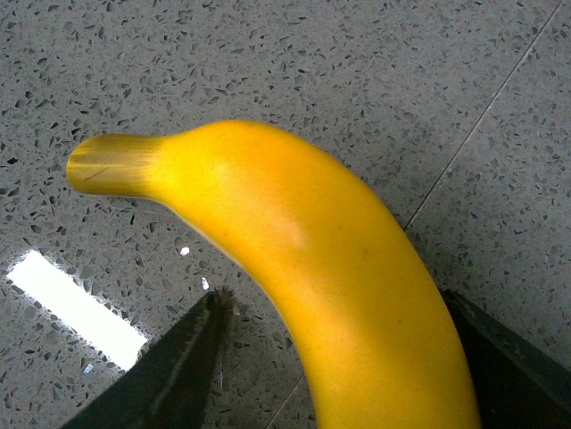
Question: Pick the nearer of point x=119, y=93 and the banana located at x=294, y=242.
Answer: banana located at x=294, y=242

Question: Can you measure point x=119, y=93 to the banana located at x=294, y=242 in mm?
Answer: 83

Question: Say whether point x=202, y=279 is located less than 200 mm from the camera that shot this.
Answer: Yep

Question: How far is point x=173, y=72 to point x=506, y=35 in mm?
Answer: 124

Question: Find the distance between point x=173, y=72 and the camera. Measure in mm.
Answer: 118

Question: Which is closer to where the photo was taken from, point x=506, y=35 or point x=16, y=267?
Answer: point x=16, y=267

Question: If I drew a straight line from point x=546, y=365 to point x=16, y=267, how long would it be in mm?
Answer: 136

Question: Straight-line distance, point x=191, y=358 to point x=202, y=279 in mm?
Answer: 35

